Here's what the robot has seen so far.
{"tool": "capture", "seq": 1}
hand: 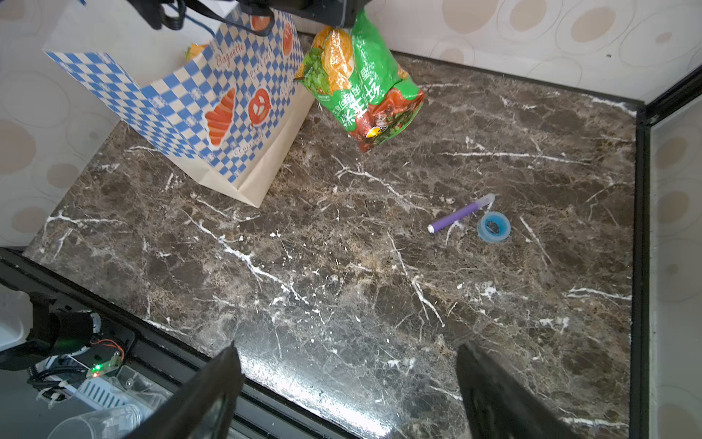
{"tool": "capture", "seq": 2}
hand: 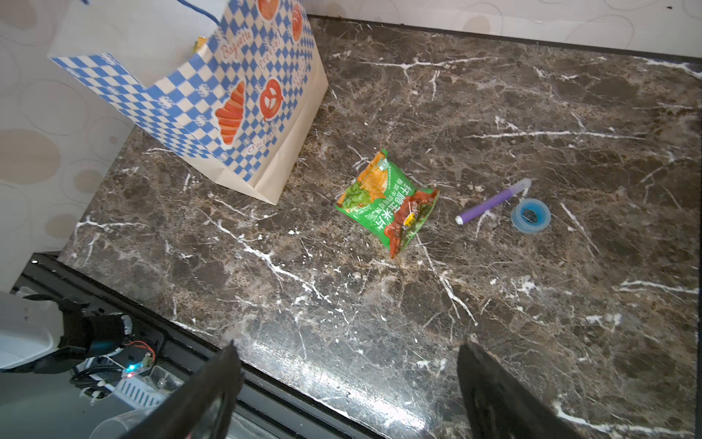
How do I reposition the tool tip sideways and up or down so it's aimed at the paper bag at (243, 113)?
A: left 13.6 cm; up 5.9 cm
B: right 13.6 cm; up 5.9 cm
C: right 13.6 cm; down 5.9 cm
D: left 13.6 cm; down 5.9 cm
A
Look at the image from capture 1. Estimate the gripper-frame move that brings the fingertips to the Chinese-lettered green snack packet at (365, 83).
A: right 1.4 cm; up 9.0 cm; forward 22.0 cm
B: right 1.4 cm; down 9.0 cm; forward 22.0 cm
A
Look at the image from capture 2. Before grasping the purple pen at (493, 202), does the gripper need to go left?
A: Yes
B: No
B
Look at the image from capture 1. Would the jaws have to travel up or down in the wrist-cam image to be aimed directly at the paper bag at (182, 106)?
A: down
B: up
B
